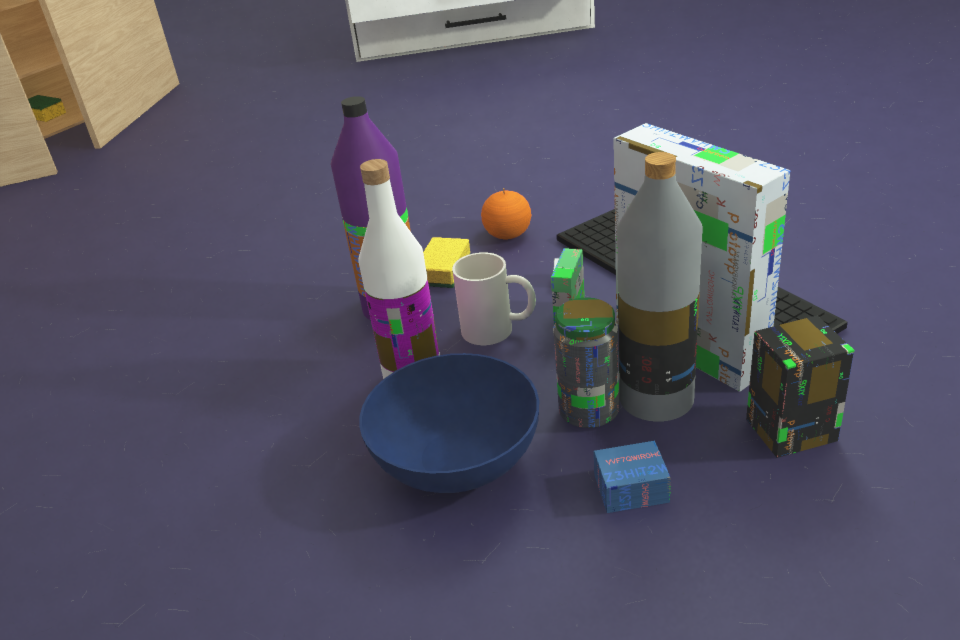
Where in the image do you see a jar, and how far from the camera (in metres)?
(587, 362), 0.957 metres

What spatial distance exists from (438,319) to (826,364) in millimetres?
537

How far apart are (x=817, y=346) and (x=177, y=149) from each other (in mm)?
1426

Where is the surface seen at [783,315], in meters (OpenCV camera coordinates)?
(0.392, -0.006, 1.131)

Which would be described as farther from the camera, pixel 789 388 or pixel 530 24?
pixel 530 24

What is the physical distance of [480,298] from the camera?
3.708 feet

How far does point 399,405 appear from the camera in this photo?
1030mm

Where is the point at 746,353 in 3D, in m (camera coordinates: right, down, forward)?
(0.309, 0.039, 1.016)

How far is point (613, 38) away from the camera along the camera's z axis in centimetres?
215.4

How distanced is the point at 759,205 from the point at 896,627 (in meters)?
0.419

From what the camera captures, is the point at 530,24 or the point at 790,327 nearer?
the point at 790,327

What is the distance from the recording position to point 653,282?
910mm

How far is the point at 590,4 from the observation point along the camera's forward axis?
2.208 metres

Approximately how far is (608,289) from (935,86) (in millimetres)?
943

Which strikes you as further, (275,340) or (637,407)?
(275,340)

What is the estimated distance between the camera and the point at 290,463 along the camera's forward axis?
102.3 centimetres

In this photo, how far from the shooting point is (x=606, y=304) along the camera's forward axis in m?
0.972

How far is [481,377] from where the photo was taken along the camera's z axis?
1.042 metres

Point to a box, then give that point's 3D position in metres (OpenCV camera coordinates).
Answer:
(798, 385), at (0.326, 0.067, 0.897)
